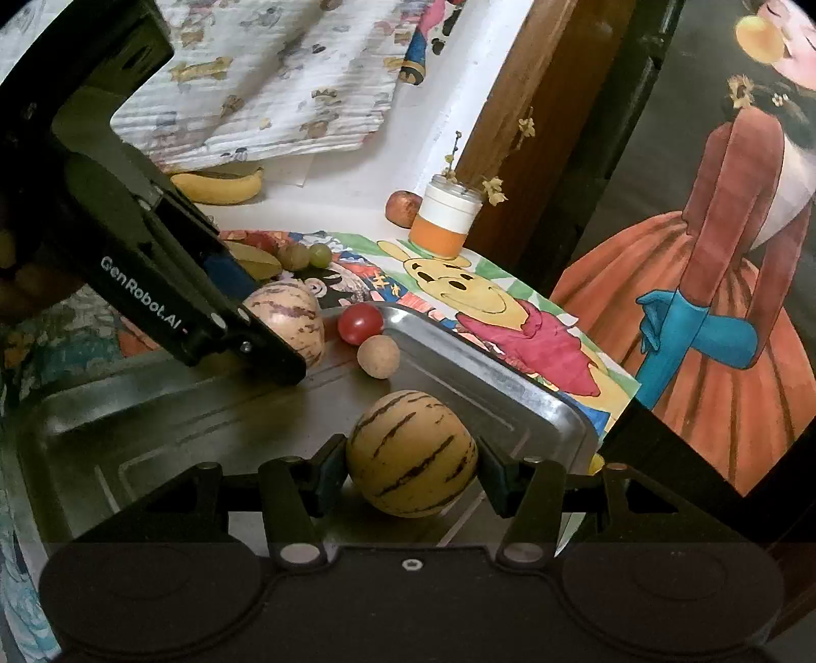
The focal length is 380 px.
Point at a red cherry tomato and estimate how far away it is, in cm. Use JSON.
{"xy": [361, 321], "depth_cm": 25.7}
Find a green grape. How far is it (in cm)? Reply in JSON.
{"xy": [319, 252], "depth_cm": 34.3}
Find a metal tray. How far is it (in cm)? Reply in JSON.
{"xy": [134, 436], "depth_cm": 13.4}
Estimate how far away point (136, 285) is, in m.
0.09
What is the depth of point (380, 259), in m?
0.44
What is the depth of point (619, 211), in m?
0.61
